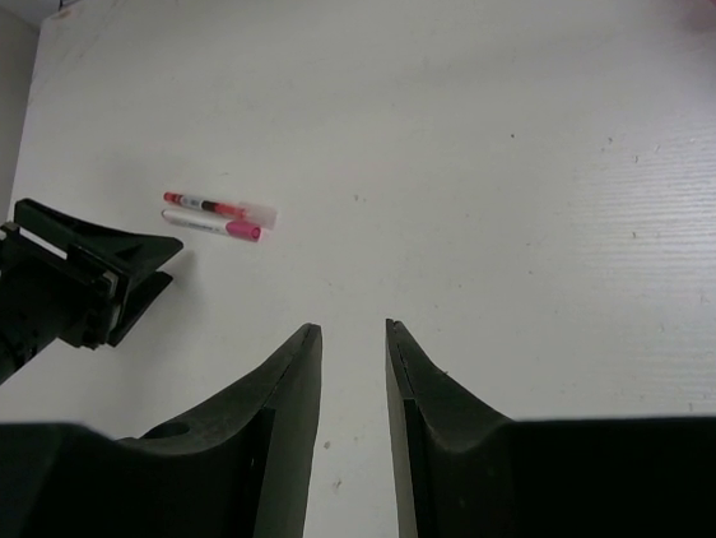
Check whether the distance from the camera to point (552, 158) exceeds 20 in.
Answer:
No
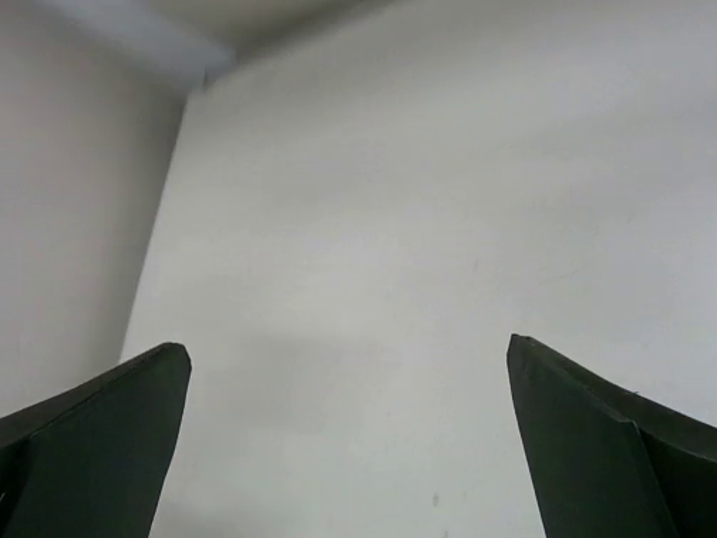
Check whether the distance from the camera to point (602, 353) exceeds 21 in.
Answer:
No
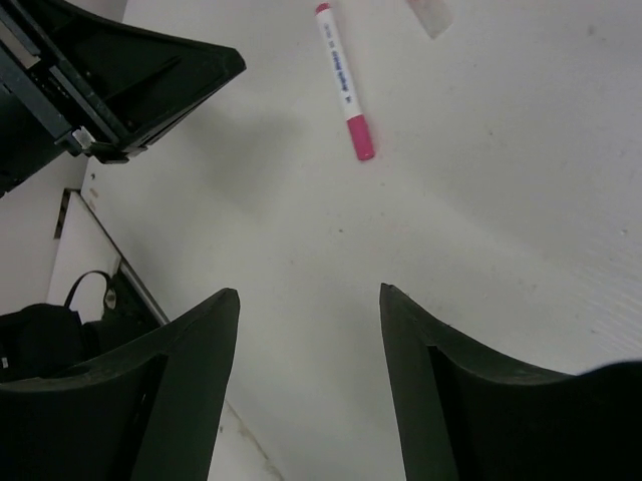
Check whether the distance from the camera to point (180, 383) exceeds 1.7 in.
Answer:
Yes
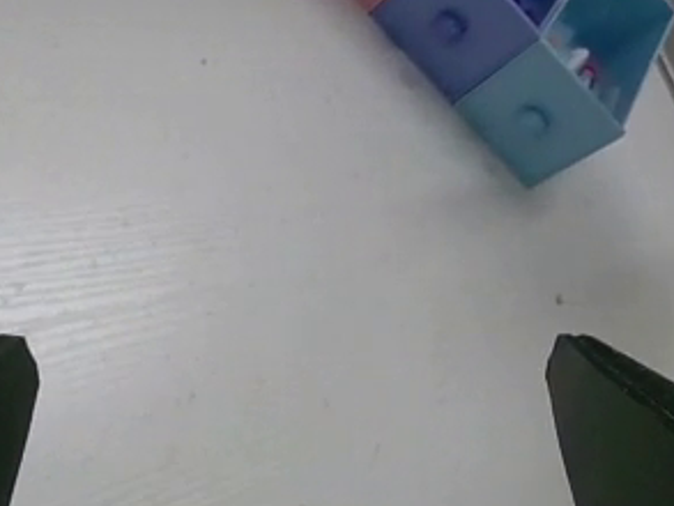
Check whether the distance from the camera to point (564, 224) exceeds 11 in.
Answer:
Yes
